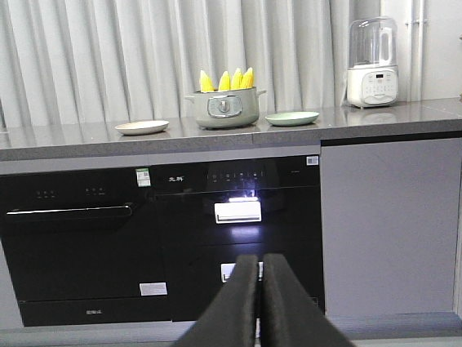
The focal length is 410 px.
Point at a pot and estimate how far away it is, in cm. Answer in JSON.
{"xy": [224, 107], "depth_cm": 139.7}
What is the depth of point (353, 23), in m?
1.793
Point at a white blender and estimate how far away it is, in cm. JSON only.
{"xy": [370, 65], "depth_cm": 170.5}
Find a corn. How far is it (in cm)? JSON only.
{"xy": [226, 79], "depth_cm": 158.2}
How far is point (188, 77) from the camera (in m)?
1.899
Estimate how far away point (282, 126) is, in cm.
140.1
